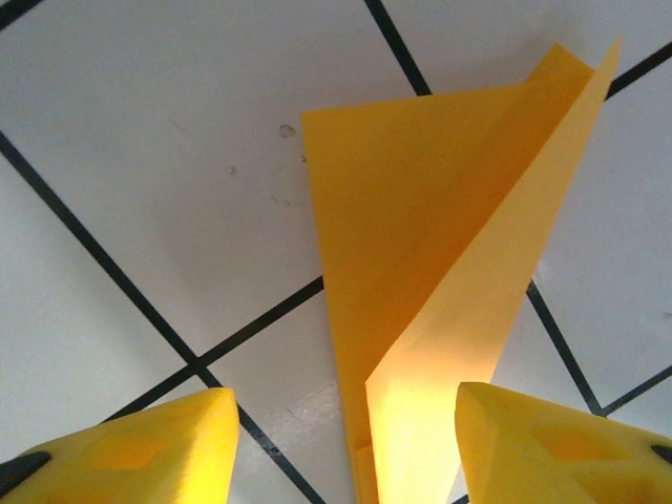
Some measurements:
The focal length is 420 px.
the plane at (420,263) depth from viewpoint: 12 cm
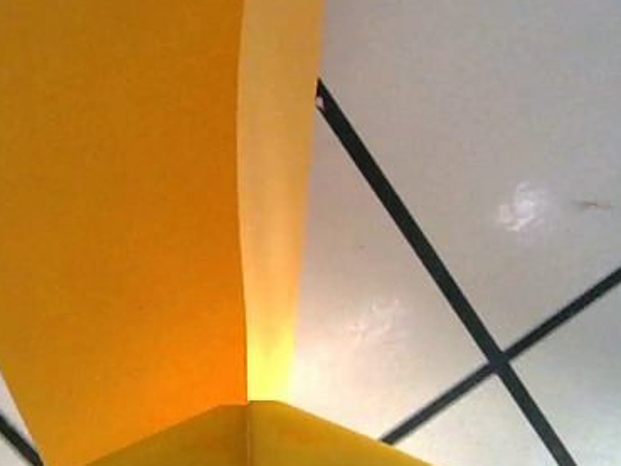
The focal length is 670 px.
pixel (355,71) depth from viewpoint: 14 cm
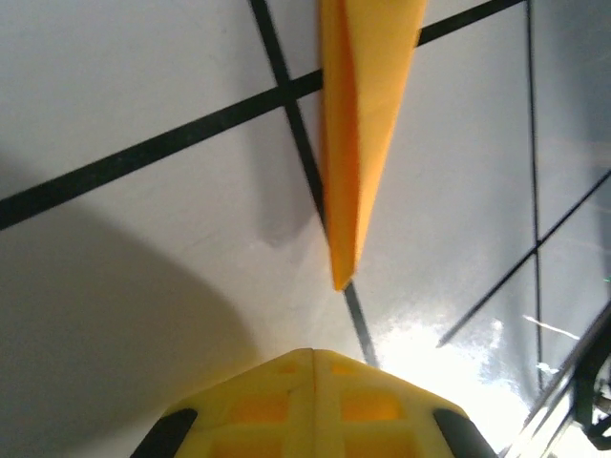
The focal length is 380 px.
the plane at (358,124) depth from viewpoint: 9 cm
